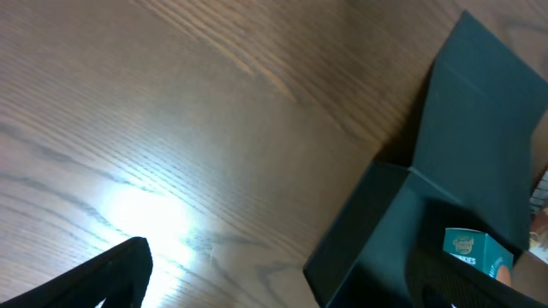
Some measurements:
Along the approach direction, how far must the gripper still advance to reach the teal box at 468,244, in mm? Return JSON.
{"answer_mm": 182}
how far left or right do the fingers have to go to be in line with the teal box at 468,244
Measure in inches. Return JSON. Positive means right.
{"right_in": 9.2}
